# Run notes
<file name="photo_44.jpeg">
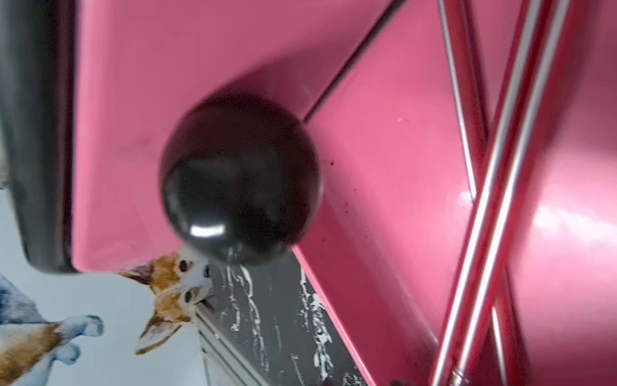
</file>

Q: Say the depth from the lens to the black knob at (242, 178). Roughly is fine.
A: 8 centimetres
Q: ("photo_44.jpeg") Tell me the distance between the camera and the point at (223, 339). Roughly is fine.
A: 62 centimetres
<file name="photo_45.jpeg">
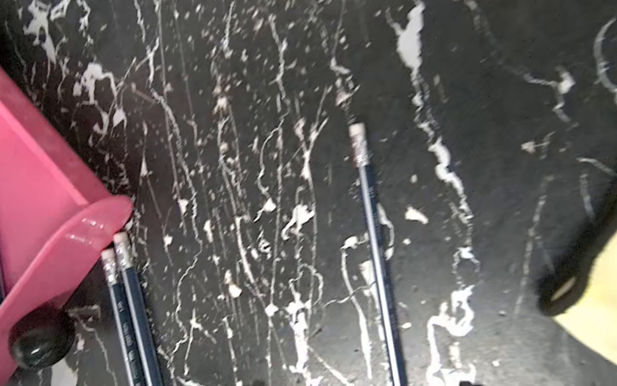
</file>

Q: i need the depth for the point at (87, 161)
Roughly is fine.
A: 28 centimetres
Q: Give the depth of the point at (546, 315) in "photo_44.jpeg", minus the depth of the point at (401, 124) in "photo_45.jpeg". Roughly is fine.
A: -7 centimetres
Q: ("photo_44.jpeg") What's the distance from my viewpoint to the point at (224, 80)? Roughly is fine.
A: 8 centimetres
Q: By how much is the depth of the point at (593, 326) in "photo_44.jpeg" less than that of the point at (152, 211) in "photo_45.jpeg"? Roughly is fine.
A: 14 centimetres
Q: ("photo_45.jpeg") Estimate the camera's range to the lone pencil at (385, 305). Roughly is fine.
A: 21 centimetres
